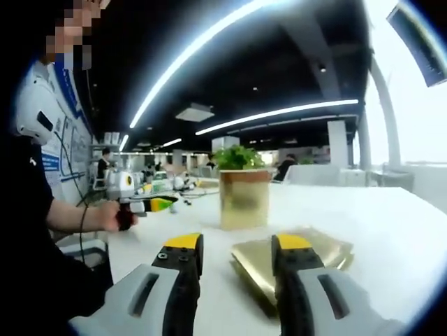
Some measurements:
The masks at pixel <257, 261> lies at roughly 0.16 metres from the camera.
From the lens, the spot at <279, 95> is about 3.39 metres away.
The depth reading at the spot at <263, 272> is 0.14 metres.
